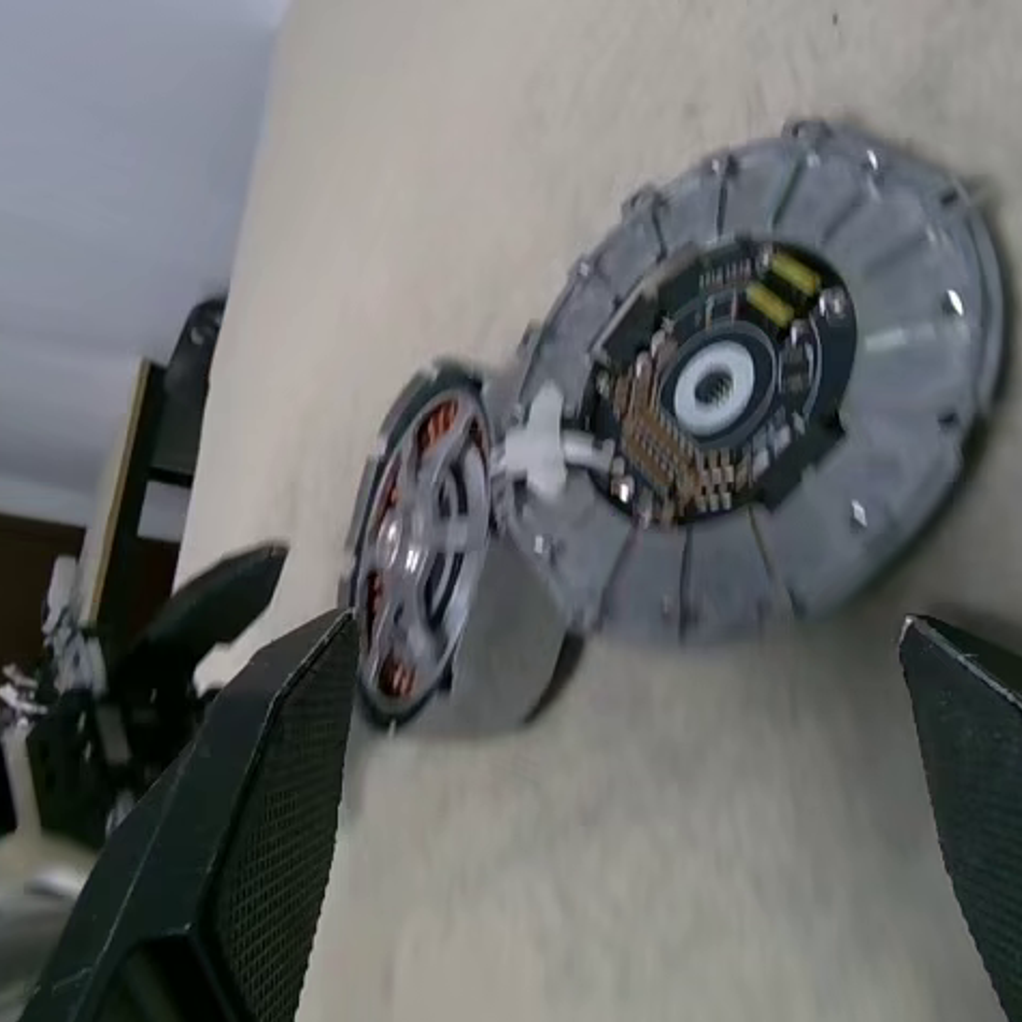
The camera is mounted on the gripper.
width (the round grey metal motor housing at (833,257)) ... 3.3 inches
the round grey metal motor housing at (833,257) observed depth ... 4.5 inches
